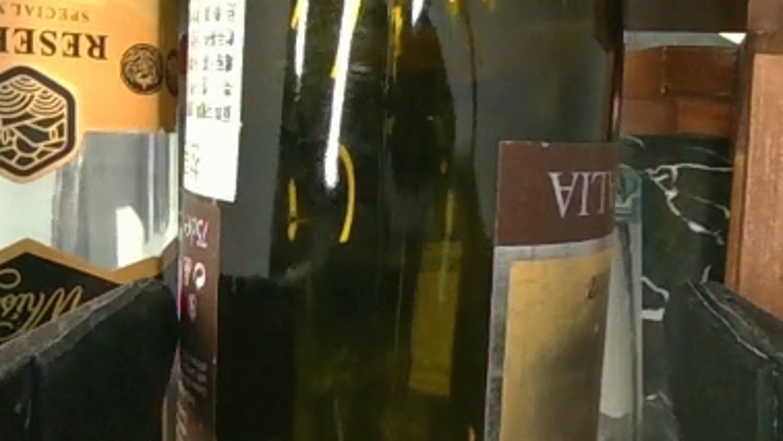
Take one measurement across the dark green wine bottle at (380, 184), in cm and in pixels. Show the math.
Real size ≈ 6.6 cm
Endpoints: (184, 175), (610, 196)
Size in the image = √((610 − 184)² + (196 − 175)²) = 427 px
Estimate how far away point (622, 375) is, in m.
0.38
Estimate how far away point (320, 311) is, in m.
0.13
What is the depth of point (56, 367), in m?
0.11
